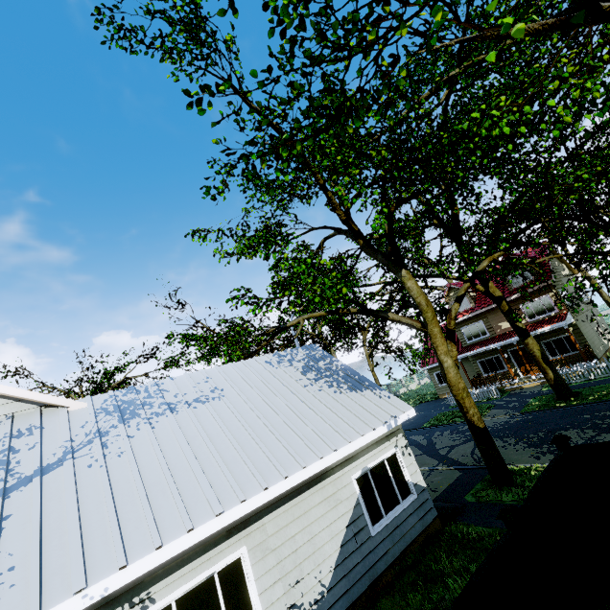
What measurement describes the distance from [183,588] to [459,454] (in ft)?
43.4

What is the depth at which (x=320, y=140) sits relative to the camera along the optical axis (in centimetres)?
783

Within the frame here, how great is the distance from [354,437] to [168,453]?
14.5ft

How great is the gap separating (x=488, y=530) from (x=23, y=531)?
10.00 meters

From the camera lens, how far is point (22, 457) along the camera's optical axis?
20.2 feet

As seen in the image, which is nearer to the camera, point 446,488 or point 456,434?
point 446,488

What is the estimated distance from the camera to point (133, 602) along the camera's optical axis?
4.85 m

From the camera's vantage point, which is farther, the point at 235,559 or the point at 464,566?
the point at 464,566

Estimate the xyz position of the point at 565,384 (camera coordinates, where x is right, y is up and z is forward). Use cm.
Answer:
(1401, -426, 1652)

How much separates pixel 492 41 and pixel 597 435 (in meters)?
13.3

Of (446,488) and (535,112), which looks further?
(446,488)

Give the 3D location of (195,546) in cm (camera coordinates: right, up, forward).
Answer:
(-199, -437, 555)

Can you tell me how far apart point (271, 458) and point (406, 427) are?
66.2 ft

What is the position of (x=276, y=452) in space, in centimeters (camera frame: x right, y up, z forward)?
(-66, -341, 711)

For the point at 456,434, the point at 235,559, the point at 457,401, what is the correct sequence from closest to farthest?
the point at 235,559
the point at 457,401
the point at 456,434

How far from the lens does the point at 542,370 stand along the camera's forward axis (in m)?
17.1

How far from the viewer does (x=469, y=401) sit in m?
10.2

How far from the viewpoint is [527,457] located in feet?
38.0

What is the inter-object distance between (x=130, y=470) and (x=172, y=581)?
6.88 ft

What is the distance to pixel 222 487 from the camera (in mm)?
6077

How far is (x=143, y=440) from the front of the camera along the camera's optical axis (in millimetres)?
6936

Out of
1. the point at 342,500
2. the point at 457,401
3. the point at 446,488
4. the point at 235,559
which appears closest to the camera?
the point at 235,559

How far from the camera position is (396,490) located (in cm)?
844
